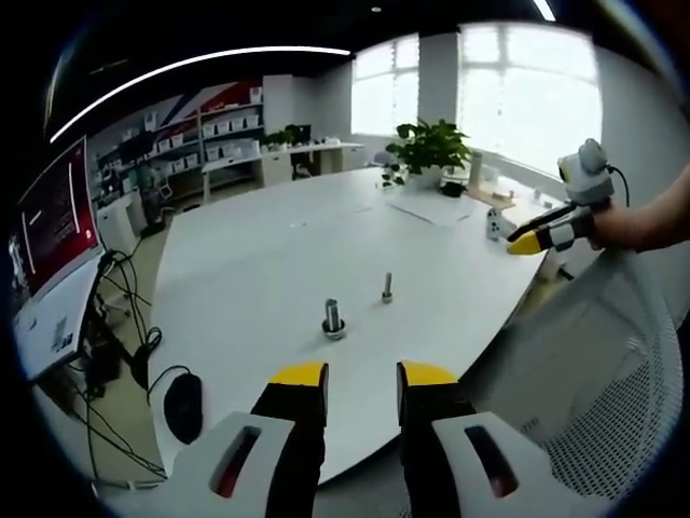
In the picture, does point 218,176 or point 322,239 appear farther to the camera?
point 218,176

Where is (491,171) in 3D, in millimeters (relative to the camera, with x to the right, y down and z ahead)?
(965, -669, 1377)

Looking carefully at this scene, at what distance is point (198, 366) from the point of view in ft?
0.907

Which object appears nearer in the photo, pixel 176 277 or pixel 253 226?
pixel 176 277

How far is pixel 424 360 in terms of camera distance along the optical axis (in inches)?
12.20

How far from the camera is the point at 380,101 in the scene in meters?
3.386

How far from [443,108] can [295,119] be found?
404.7cm

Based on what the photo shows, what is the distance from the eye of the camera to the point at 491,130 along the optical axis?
2.092 m

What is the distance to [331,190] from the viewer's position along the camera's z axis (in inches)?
39.94

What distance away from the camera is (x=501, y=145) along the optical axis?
2.076 meters

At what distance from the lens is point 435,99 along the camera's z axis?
7.689 ft

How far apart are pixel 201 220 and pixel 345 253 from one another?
26.93 inches

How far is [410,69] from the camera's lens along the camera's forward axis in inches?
103.33

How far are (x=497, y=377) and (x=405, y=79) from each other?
4.062m

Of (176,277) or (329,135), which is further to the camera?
(329,135)

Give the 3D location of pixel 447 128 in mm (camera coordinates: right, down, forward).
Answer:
(421, -633, 892)

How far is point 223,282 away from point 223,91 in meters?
6.049

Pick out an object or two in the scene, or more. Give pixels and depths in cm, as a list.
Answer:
- potted plant [431,151]: 93.1 cm
